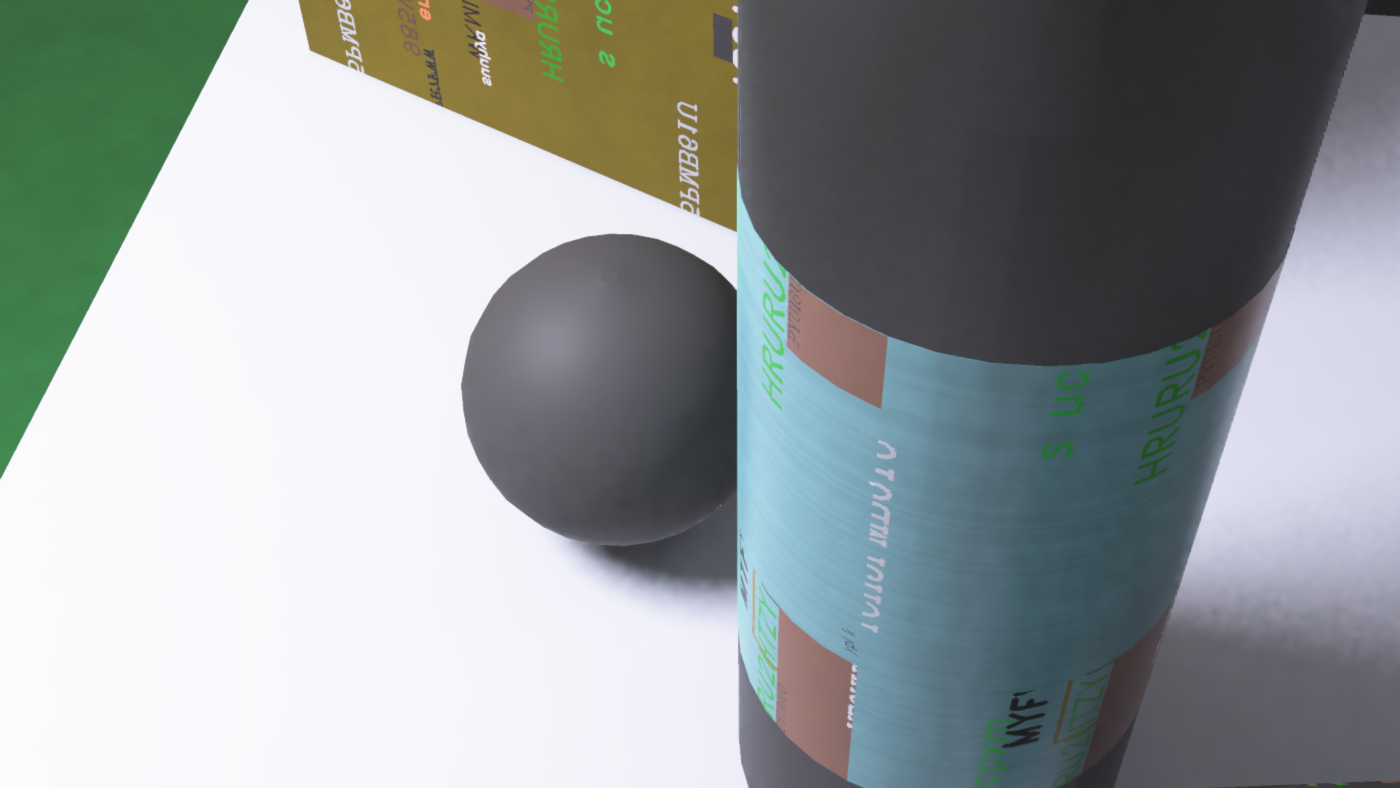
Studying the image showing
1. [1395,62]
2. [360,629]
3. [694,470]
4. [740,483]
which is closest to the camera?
[740,483]

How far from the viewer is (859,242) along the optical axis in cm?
20.6

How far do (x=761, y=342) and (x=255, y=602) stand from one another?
0.177 m

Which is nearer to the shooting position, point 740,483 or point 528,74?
point 740,483

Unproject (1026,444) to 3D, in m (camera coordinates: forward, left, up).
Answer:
(0.221, -0.042, -0.007)

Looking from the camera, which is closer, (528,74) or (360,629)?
(360,629)

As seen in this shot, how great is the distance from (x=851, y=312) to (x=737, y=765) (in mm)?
154

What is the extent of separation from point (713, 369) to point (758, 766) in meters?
0.078

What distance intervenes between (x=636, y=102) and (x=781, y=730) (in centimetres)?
19.3

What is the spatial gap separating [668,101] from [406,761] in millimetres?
178

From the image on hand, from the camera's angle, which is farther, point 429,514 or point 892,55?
point 429,514

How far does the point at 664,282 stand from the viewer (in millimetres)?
343

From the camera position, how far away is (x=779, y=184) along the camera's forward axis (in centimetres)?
21.3

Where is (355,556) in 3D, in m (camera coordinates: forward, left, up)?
(0.379, 0.077, -0.036)

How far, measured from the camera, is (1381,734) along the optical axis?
34.5 centimetres

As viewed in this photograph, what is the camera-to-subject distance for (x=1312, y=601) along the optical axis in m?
0.367

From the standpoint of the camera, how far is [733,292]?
357mm

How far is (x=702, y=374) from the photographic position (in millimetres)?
339

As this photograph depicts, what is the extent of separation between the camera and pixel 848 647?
0.267 m

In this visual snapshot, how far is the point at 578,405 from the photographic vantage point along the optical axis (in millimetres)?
334

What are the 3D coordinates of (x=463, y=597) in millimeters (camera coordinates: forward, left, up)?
(371, 52, -44)

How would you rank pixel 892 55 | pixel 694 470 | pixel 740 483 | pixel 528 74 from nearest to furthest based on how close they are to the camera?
pixel 892 55 < pixel 740 483 < pixel 694 470 < pixel 528 74

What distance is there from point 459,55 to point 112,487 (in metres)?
0.152
